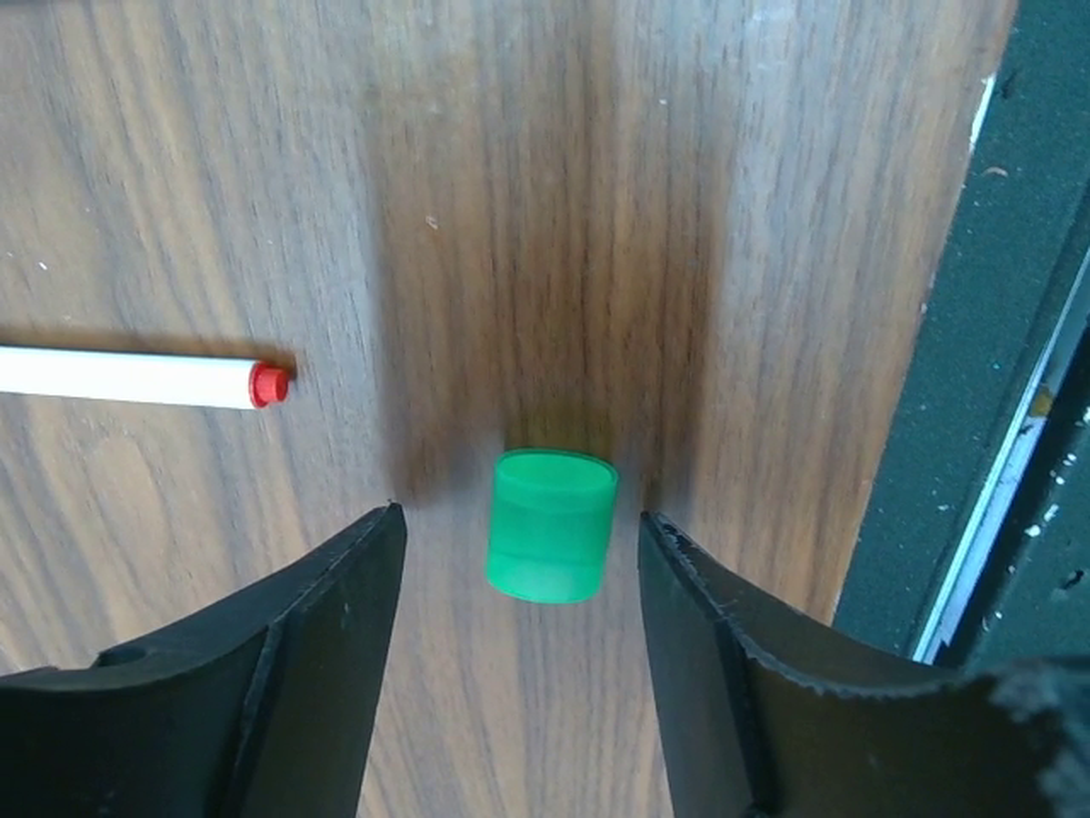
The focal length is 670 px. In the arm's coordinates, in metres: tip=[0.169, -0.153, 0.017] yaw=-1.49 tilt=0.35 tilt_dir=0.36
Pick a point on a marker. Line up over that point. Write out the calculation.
Marker: pixel (62, 374)
Where the gripper would land: (519, 524)
Offset right in the image ≈ -0.095 m
Offset up in the image ≈ 0.034 m
Image right, in the arm's axes = (cos(yaw), sin(yaw)) = (cos(-1.49), sin(-1.49)) = (0.081, -0.997)
Image up, in the arm's axes = (-sin(yaw), cos(yaw)) = (0.997, 0.081)
Move = offset right * image right + offset up * image up = -0.095 * (0.081, -0.997) + 0.034 * (0.997, 0.081) = (0.026, 0.097) m
New position = tip + move = (0.169, -0.153) + (0.026, 0.097) = (0.195, -0.056) m
Length of the move = sqrt(0.026^2 + 0.097^2) = 0.100 m
Lined up already (within 0.02 m)? 0.100 >= 0.02, so no
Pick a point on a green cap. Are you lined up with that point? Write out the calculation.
Green cap: pixel (554, 498)
Where the gripper would land: (519, 524)
Offset right in the image ≈ 0.008 m
Offset up in the image ≈ 0.012 m
Image right, in the arm's axes = (cos(yaw), sin(yaw)) = (cos(-1.49), sin(-1.49)) = (0.081, -0.997)
Image up, in the arm's axes = (-sin(yaw), cos(yaw)) = (0.997, 0.081)
Move = offset right * image right + offset up * image up = 0.008 * (0.081, -0.997) + 0.012 * (0.997, 0.081) = (0.013, -0.007) m
New position = tip + move = (0.169, -0.153) + (0.013, -0.007) = (0.182, -0.160) m
Length of the move = sqrt(0.013^2 + (-0.007)^2) = 0.015 m
Lined up (within 0.02 m)? 0.015 < 0.02, so yes
